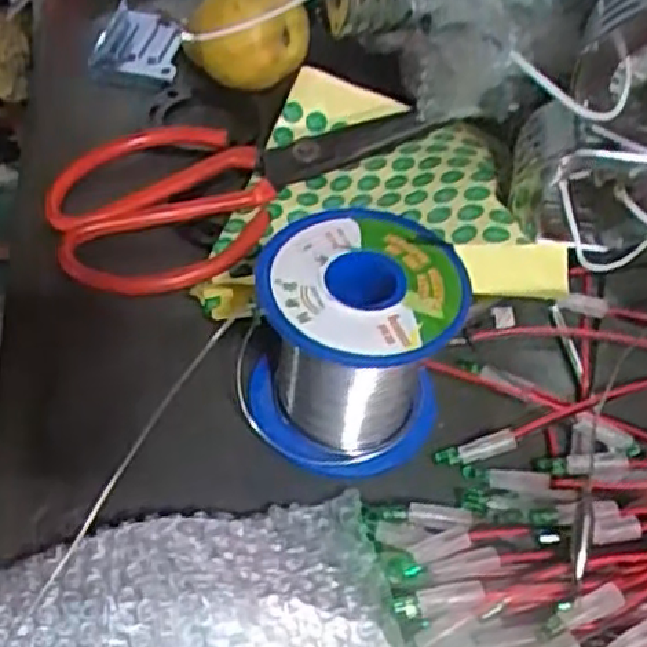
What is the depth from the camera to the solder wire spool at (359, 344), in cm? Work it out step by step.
Opposite edges: (359, 208), (359, 477)
True size parallel to the image plane ≈ 8.9 cm
Size in pixels = 477 - 208 = 269 px
Focal length ≈ 890 px
Depth = focal length × true size / size in pixels = 890 × 8.9 / 269 = 29.4 cm
